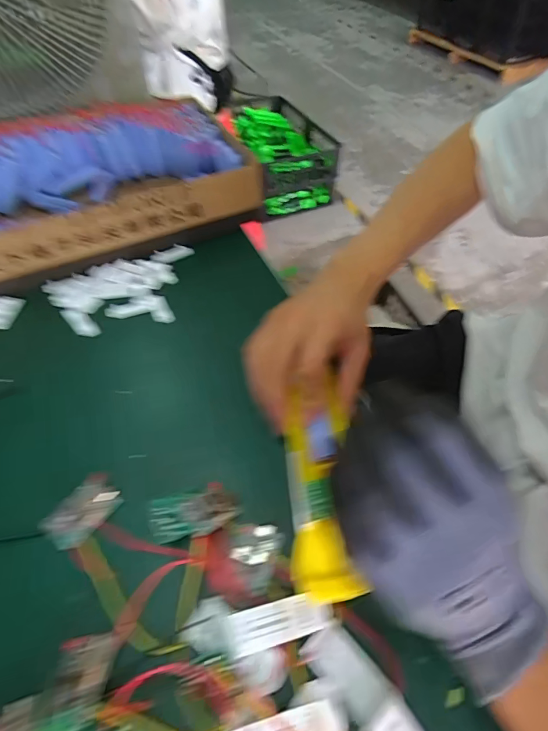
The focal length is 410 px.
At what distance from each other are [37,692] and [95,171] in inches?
19.27

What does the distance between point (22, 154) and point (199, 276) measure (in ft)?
0.773

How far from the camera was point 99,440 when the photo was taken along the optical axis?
0.337m

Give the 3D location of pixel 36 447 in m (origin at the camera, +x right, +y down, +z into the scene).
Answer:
(-0.168, 0.054, 0.333)

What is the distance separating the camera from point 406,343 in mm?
477

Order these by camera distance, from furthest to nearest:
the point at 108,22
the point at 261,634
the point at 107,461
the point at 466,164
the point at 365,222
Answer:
the point at 365,222 > the point at 108,22 > the point at 466,164 > the point at 107,461 > the point at 261,634

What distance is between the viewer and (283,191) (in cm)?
157.6

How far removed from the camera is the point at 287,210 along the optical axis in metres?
1.646

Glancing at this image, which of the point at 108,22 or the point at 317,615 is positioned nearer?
the point at 317,615

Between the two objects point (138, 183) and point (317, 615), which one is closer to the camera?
point (317, 615)

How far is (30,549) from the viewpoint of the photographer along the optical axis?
29.7cm

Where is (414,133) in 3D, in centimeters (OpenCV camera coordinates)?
(77.3, -127.9, 201.7)

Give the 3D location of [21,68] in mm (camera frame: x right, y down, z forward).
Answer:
(-271, -326, 440)

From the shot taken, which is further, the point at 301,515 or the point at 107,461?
the point at 107,461

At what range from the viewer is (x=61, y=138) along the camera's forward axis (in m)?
0.466

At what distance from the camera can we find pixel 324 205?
1.703 meters

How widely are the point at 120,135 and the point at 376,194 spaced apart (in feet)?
5.162

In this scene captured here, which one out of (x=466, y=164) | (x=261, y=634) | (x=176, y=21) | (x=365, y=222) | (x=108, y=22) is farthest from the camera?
(x=365, y=222)

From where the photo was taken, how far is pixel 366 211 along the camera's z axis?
1.746 meters

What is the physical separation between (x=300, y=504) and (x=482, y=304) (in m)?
1.377

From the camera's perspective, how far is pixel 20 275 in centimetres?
40.7

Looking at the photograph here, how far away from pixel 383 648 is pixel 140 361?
0.910 ft
